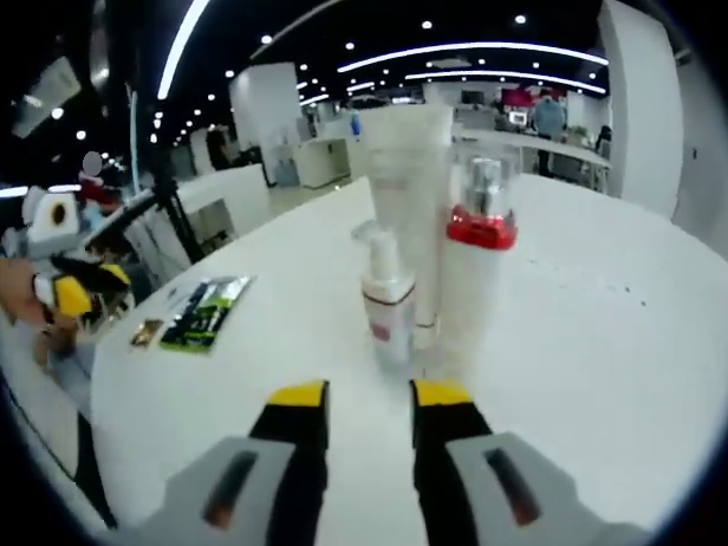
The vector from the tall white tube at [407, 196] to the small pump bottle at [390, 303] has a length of sixty-three millimetres.
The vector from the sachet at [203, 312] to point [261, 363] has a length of one hundred forty-seven millimetres.
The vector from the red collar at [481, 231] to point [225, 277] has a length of three hundred eighty-eight millimetres.
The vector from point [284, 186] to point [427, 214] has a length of four thousand two hundred twenty-nine millimetres.
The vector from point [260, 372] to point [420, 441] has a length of one hundred ninety-one millimetres.
